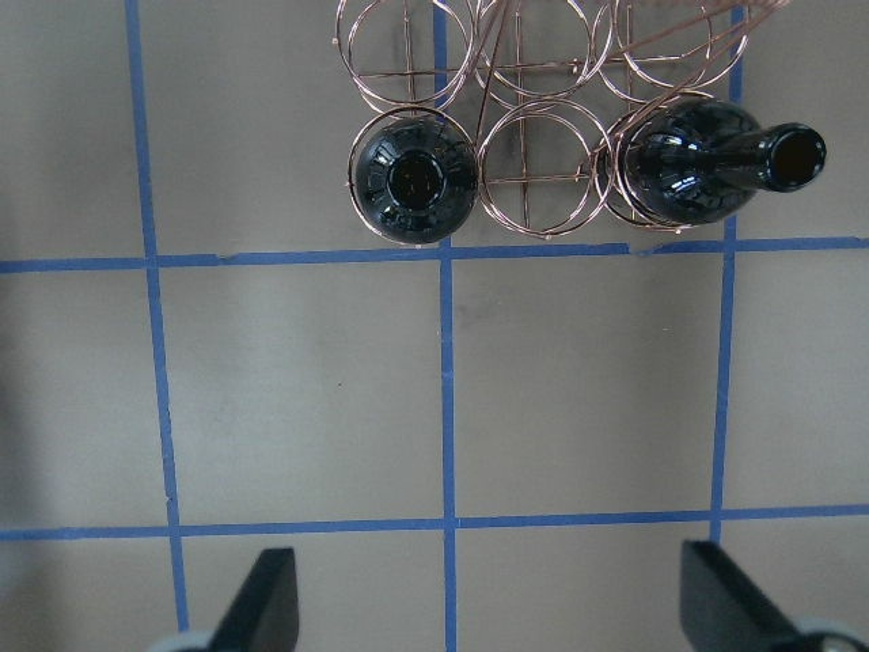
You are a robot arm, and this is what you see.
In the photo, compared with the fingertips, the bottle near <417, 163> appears higher.
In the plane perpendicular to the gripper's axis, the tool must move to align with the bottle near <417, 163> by 2 centimeters left and 12 centimeters up.
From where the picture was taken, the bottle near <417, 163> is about 26 centimeters away.
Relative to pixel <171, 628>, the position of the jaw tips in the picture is higher.
